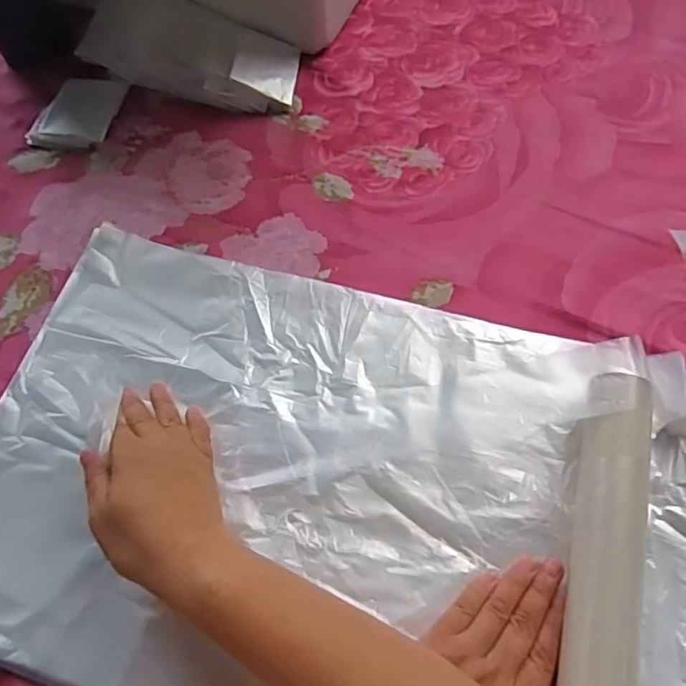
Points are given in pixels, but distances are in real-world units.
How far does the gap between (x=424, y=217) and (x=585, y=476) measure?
250 mm

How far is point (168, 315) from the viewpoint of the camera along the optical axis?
1.442ft

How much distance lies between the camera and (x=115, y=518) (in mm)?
295

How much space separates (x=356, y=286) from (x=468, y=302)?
0.091 metres

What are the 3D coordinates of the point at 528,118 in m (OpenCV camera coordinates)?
(0.178, -0.215, 0.547)

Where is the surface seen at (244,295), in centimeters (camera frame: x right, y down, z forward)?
(-7.8, -3.7, 44.4)

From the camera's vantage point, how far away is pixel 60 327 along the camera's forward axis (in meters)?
0.428

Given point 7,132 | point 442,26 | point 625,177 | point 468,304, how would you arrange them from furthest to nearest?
point 442,26, point 7,132, point 625,177, point 468,304

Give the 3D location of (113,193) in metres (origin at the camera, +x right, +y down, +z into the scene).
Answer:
(-0.209, -0.136, 0.509)

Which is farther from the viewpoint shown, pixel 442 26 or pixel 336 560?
pixel 442 26

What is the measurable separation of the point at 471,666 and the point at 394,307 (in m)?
0.246

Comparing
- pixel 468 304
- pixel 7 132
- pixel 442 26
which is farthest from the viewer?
pixel 442 26

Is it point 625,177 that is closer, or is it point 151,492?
point 151,492

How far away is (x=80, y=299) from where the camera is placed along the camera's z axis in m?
0.442

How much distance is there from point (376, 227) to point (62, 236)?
27.3 cm

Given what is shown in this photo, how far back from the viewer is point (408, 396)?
40.3cm

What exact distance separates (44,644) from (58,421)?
0.147 meters

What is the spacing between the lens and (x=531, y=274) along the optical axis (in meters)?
0.464

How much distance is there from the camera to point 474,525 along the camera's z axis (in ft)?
1.180

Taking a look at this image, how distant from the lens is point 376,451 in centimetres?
38.0

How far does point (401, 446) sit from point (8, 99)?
0.540 meters

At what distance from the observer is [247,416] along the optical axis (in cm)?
39.7

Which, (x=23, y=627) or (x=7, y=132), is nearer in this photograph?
(x=23, y=627)
